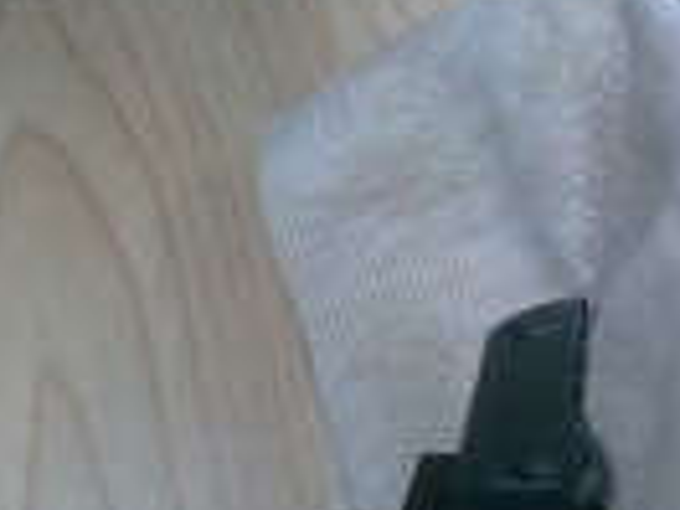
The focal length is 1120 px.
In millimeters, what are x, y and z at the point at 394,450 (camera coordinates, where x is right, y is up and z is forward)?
(5, -18, 103)

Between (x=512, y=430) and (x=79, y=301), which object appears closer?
(x=512, y=430)

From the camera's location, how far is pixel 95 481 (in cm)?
13.7

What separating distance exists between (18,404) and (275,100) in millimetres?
49

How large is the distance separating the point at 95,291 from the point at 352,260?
0.155ft

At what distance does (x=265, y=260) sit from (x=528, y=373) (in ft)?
0.212

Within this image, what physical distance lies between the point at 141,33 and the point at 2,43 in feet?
0.071

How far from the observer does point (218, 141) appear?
15.6cm

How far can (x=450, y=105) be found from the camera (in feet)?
0.375

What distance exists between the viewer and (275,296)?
14.0 centimetres

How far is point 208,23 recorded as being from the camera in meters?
0.167

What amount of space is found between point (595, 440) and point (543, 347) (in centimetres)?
1.1

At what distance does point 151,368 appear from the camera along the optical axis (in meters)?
0.142

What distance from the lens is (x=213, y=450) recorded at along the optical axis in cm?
13.3

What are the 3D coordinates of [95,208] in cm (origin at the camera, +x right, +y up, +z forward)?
(-3.0, 0.6, 15.7)

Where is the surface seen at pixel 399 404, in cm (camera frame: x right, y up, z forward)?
(0.6, -1.4, 10.4)

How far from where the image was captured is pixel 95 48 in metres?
0.172

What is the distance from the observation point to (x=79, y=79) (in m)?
0.170

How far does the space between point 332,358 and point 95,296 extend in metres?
0.046
